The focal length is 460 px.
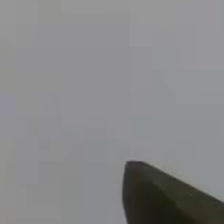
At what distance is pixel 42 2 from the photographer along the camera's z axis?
0.38 metres

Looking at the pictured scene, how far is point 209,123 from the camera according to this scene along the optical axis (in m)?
0.31

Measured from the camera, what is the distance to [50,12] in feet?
1.21

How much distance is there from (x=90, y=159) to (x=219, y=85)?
0.314ft

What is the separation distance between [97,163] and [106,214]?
0.115 feet

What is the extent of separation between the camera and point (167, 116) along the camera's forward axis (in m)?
0.32

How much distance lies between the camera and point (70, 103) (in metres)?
0.34

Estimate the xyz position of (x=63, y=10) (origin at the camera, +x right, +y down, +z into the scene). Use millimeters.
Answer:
(-39, -81, 368)

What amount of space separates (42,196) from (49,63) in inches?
4.09

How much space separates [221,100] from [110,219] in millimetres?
104

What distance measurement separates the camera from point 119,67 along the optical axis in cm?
34.1

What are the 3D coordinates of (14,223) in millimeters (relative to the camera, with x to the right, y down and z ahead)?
(-63, 73, 296)

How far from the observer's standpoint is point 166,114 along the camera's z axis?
12.55 inches

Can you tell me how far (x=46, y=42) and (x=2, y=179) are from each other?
11.3 centimetres

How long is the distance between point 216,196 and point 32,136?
12.5 cm

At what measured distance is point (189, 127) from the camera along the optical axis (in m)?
0.31

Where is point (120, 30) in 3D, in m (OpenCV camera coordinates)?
(0.005, -0.061, 0.353)

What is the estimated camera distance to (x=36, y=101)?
0.34 meters

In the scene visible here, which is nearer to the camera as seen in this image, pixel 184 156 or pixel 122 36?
pixel 184 156
